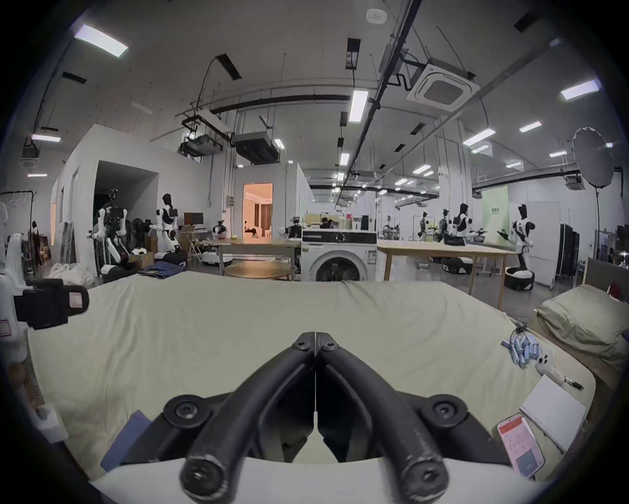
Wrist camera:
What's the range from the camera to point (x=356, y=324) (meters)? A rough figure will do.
0.55

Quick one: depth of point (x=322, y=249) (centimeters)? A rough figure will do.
140

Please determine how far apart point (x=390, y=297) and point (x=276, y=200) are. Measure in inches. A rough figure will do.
238

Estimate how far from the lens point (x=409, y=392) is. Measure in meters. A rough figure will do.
0.26

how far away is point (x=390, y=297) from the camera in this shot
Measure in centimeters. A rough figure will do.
77

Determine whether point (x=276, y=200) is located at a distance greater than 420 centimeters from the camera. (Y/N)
Y

